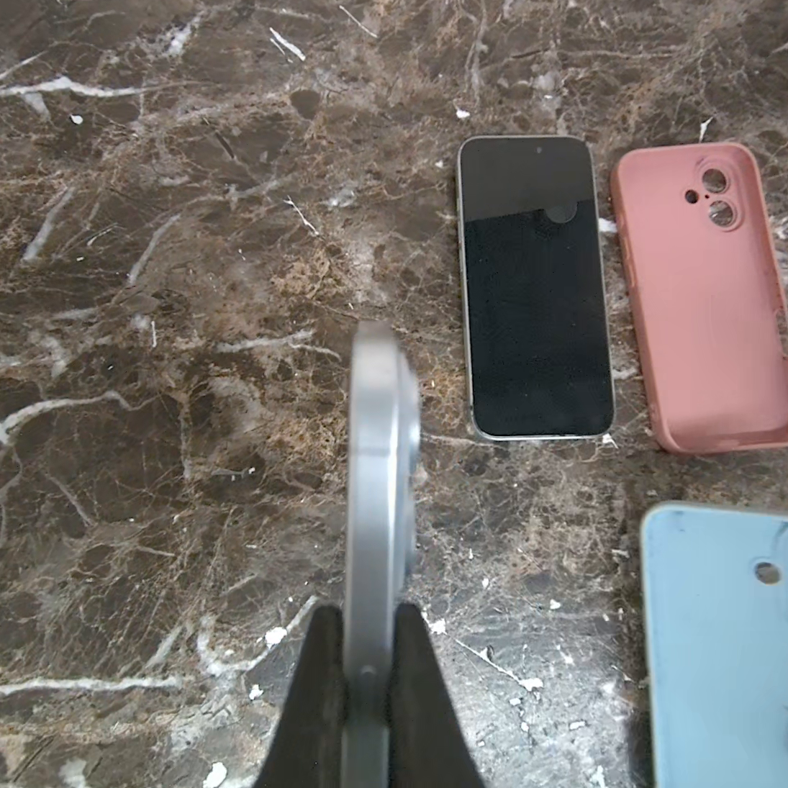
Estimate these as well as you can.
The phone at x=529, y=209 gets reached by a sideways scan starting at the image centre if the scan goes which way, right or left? right
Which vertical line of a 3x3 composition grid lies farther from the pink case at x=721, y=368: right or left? left
